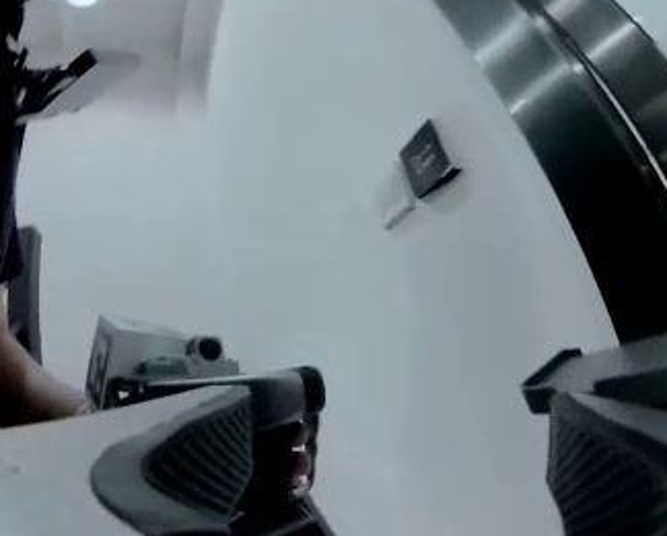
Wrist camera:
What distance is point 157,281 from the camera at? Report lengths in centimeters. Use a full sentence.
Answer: In camera coordinates, point 157,281 has a depth of 206.4 centimeters.
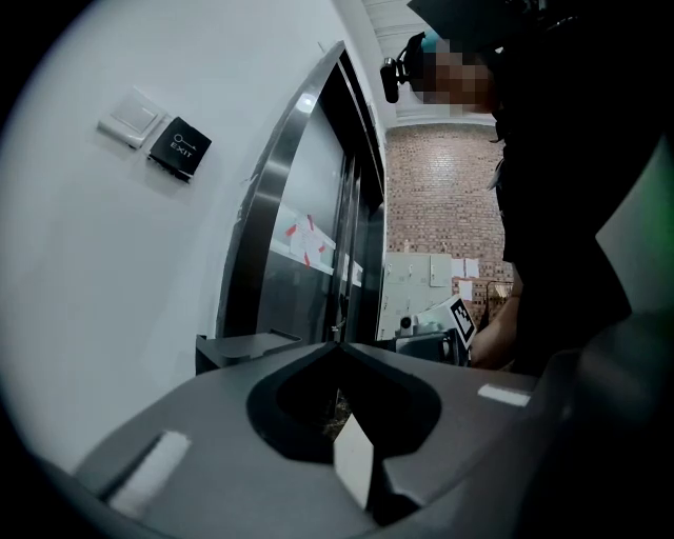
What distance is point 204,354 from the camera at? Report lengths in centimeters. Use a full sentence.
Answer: In camera coordinates, point 204,354 has a depth of 16.6 centimeters.
